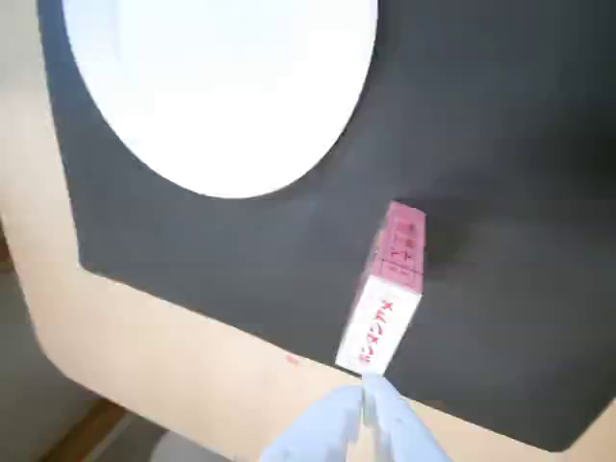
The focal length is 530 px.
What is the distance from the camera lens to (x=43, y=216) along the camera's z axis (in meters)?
0.353

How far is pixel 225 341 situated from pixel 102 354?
6.26 inches

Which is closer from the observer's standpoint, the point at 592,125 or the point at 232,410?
the point at 592,125

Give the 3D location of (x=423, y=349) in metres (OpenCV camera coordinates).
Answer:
(0.043, 0.068, 0.287)

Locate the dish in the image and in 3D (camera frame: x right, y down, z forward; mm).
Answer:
[220,87], at (-60, -68, 240)

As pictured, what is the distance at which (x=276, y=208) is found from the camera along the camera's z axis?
0.272 metres

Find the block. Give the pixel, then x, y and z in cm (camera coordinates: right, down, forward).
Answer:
(391,289), at (1.1, 1.5, 12.6)

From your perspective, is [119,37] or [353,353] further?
[119,37]

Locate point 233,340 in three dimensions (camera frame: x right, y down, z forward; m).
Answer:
(-0.075, 0.074, 0.338)

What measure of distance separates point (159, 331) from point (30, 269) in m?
0.159

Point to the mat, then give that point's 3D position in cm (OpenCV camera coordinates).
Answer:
(500,144), at (6.7, -3.6, 21.8)

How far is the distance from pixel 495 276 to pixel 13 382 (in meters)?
1.093

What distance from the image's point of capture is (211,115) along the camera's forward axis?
9.81 inches

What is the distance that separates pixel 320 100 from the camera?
0.738 ft

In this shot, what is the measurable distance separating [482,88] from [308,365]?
0.204m

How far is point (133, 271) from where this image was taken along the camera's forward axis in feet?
1.107

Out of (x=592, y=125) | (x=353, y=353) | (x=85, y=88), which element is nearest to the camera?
(x=353, y=353)

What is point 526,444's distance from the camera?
0.303 metres

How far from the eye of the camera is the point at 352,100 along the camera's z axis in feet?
0.702

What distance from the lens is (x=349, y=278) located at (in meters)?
0.278
